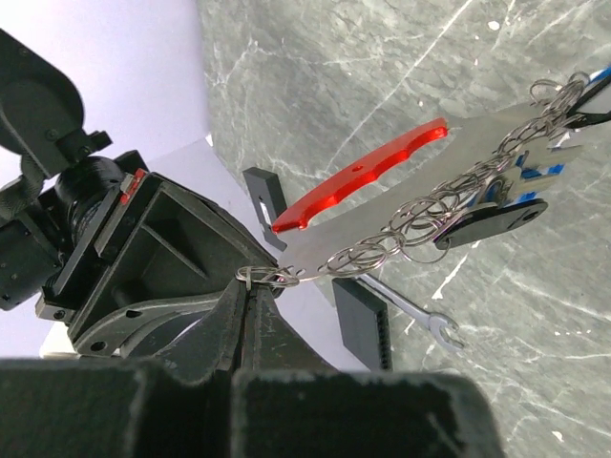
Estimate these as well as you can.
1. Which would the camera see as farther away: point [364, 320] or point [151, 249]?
Point [364, 320] lies farther out.
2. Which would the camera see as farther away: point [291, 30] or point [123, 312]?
Point [291, 30] lies farther out.
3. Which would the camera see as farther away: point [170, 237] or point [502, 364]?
Point [502, 364] lies farther out.
